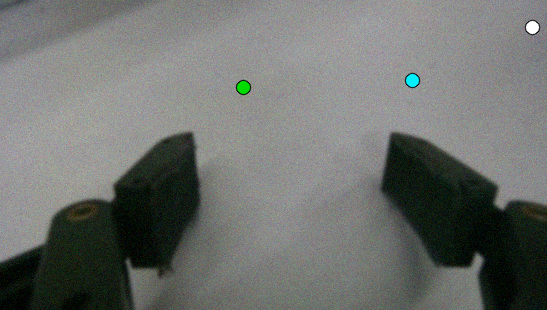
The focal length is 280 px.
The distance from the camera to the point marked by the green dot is 12.9 centimeters.
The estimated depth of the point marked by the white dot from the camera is 14.9 centimeters.
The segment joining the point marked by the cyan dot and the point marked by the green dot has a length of 7.9 centimeters.
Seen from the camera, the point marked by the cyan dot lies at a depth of 13.1 centimeters.
